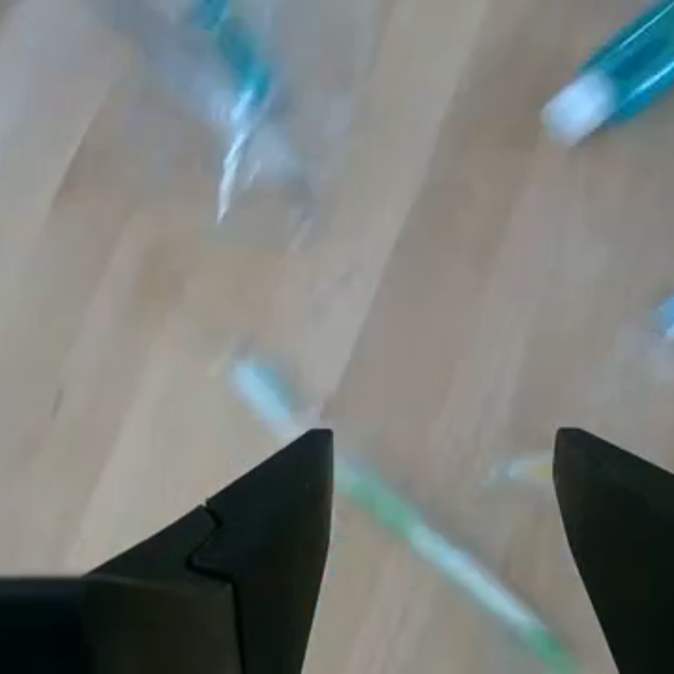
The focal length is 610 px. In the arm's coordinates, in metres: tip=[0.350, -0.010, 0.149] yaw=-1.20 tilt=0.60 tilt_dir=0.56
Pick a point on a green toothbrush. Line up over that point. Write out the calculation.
Green toothbrush: at (399, 528)
Where the gripper would land: (457, 475)
Gap right in the picture ≈ -0.025 m
Gap up in the picture ≈ -0.023 m
Picture right, in the arm's axes = (cos(yaw), sin(yaw)) = (cos(-1.20), sin(-1.20)) = (0.362, -0.932)
Picture up, in the arm's axes = (-sin(yaw), cos(yaw)) = (0.932, 0.362)
Move = gap right · picture right + gap up · picture up = -0.025 · (0.362, -0.932) + (-0.023) · (0.932, 0.362) = (-0.030, 0.015) m
Goal = tip + move = (0.350, -0.010) + (-0.030, 0.015) = (0.320, 0.005) m
Distance to move = √((-0.030)² + 0.015²) = 0.034 m
Lined up before the move (within 0.02 m)? 0.034 ≥ 0.02, so no
